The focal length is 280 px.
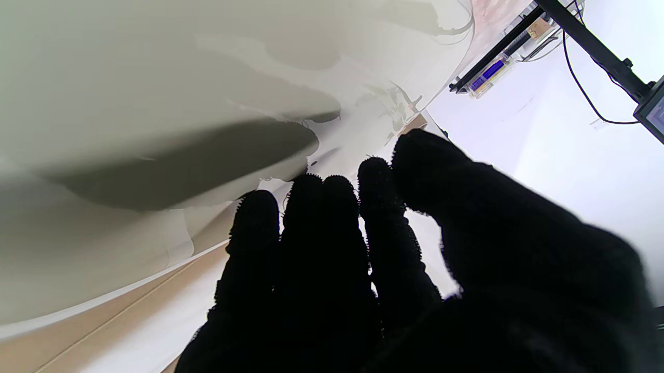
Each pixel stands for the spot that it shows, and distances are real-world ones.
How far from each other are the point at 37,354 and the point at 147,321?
0.319 feet

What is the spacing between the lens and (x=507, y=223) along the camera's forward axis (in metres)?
0.060

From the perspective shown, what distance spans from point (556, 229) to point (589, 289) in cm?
1.1

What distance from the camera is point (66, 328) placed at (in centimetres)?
30.1

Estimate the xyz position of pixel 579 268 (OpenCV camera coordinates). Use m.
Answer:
(0.045, 0.015, 0.051)

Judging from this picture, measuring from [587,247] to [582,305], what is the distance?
1.1 cm

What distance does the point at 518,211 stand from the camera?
60 mm

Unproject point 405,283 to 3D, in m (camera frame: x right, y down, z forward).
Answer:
(0.025, 0.034, 0.098)

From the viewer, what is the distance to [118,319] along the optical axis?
0.326m

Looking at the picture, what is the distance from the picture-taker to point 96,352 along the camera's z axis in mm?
309

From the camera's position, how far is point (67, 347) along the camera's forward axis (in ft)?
0.978

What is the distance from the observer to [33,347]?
11.17 inches

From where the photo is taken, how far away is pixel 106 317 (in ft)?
1.054

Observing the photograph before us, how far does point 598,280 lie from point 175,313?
0.427m

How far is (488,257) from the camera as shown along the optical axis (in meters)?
0.060

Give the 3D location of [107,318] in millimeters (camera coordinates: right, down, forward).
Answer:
(-260, 153, 321)
